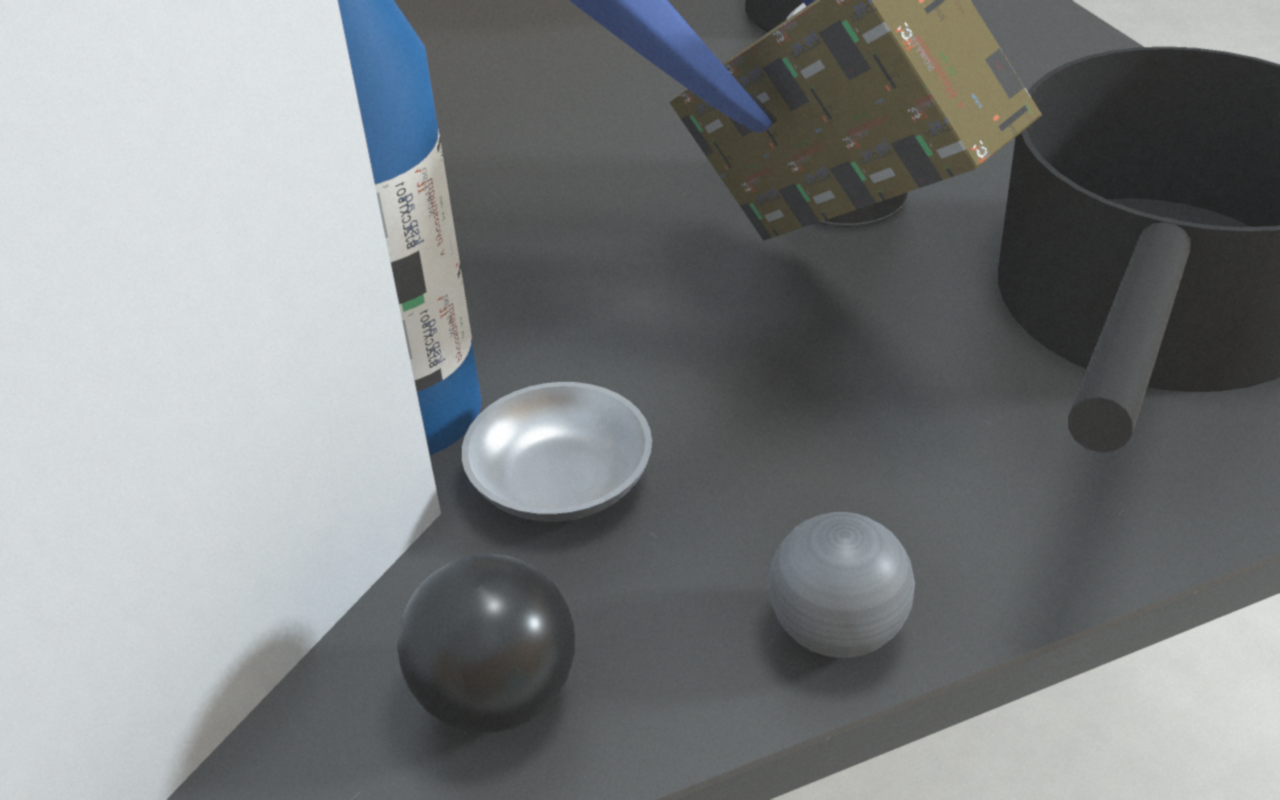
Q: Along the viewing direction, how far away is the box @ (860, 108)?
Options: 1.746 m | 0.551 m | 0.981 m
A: 0.551 m
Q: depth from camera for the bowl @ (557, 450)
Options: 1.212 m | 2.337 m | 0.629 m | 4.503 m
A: 0.629 m
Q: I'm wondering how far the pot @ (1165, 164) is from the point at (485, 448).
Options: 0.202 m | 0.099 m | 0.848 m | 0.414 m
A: 0.414 m
